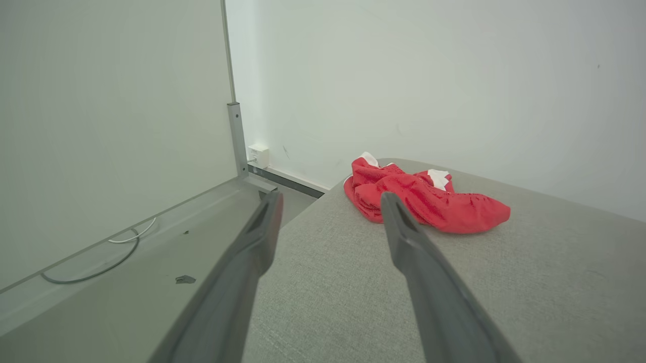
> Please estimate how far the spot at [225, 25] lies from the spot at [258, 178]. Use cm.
58.3 centimetres
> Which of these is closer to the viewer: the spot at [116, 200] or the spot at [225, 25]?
the spot at [116, 200]
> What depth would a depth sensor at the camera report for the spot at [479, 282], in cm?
26.7 centimetres
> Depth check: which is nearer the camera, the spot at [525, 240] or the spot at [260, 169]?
the spot at [525, 240]
